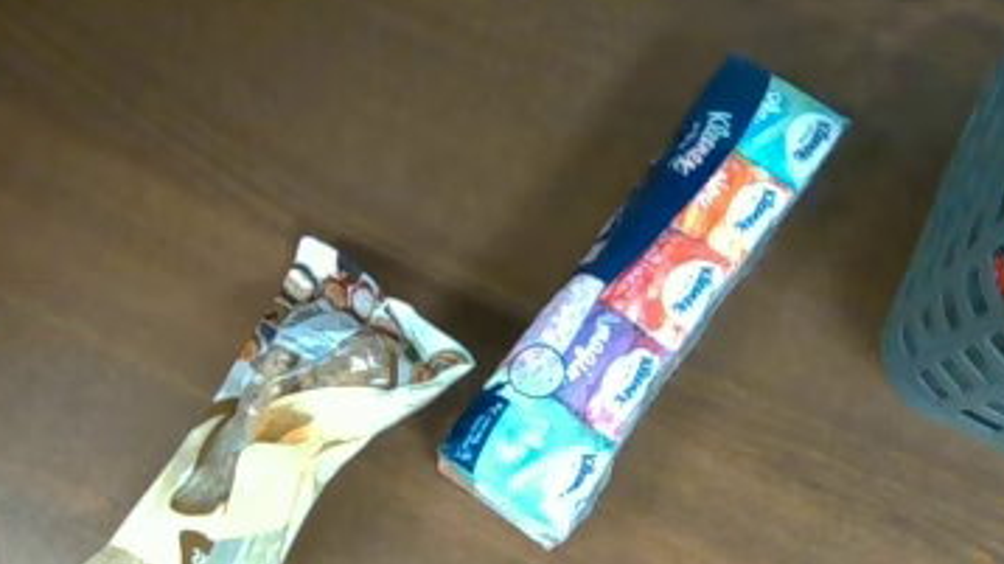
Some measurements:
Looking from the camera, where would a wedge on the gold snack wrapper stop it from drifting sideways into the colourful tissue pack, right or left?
Right.
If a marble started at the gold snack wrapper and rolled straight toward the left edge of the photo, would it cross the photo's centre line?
No.
